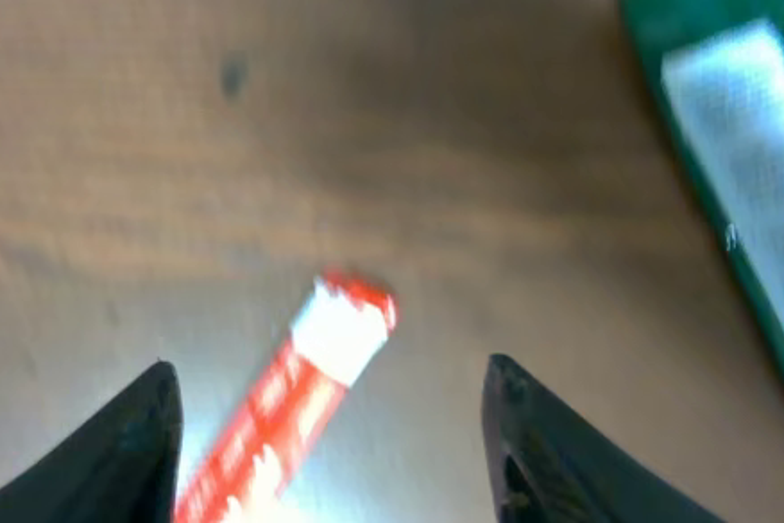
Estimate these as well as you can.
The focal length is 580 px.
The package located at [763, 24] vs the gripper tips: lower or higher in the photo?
higher
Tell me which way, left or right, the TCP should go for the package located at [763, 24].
right
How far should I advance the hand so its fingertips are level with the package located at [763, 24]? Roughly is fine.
about 19 centimeters
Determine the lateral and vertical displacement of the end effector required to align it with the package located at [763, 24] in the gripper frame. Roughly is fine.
right by 19 centimeters / up by 4 centimeters
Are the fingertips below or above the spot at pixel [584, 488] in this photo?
above
